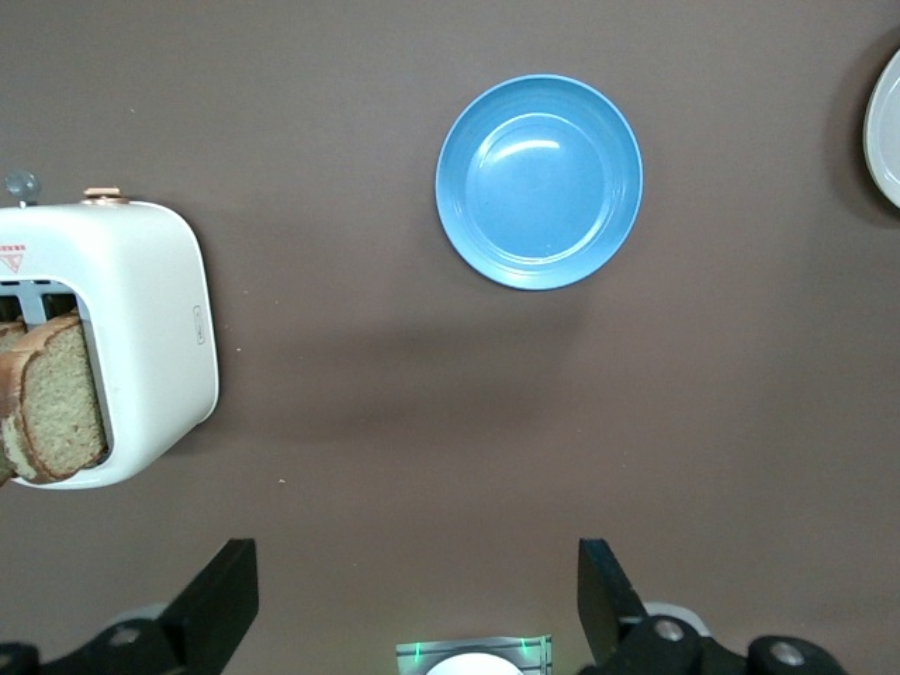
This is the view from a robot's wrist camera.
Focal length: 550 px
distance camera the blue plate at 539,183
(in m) Around 0.54 m.
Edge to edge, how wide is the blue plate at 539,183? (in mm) Around 196 mm, I'd say.
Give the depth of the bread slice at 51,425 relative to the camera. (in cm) The bread slice at 51,425 sits about 37 cm away.
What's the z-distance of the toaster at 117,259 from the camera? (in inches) Depth: 16 in.
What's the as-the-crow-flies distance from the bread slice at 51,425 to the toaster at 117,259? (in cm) About 13 cm apart.
